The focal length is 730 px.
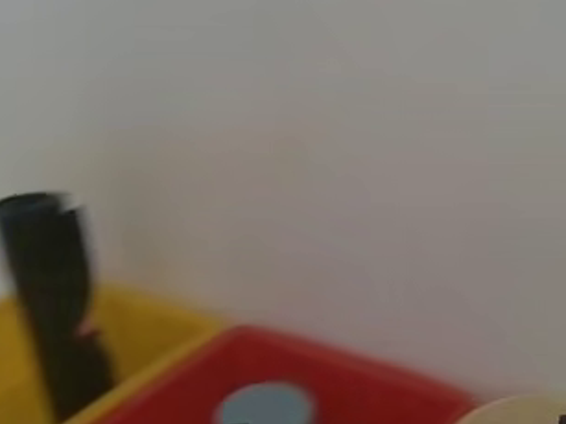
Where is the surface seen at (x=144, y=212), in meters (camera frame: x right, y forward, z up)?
(-0.106, 0.584, -0.002)

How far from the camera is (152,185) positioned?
0.567 m

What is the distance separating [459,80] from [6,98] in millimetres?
405

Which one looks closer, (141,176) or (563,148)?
(563,148)

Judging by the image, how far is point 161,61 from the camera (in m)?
0.516

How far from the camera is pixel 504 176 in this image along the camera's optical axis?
39.1cm

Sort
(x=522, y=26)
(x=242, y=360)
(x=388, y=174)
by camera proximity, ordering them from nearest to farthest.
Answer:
(x=522, y=26) < (x=388, y=174) < (x=242, y=360)

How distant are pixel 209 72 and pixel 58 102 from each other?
0.163m

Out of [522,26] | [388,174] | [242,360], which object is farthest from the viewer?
[242,360]

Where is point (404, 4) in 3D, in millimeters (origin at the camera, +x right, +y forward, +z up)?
(66, 394, 110)

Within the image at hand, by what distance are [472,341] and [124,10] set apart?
0.322 m

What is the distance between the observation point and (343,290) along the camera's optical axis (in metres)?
0.489

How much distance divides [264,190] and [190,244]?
0.094 meters

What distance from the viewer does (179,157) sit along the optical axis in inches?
21.18

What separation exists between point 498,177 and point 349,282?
13.5 centimetres

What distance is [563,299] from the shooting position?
394 millimetres

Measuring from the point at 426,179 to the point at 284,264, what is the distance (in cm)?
13.6

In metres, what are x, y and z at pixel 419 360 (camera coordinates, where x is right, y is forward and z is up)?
(0.091, 0.471, -0.099)

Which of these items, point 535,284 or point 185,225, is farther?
point 185,225

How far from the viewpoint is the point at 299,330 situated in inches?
20.75

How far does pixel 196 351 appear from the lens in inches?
20.25

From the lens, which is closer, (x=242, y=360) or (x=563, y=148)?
(x=563, y=148)

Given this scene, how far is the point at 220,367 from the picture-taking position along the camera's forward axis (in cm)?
51.5
